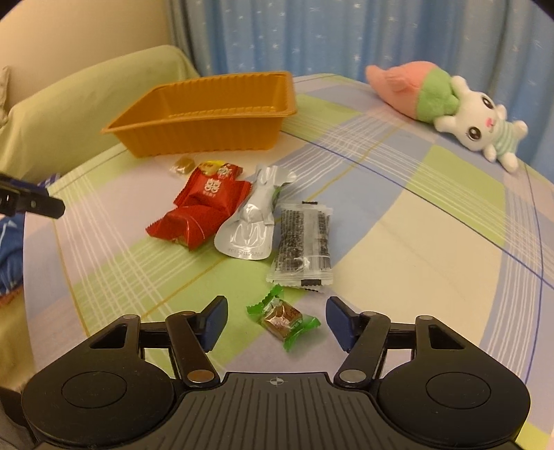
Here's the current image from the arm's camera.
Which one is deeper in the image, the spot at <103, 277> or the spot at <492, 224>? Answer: The spot at <492, 224>, it's more distant.
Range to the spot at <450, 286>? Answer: About 7.5 in from the camera.
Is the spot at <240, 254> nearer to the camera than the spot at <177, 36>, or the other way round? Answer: It's the spot at <240, 254>.
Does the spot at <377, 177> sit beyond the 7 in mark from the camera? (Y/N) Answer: Y
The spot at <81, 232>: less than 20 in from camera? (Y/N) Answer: Y
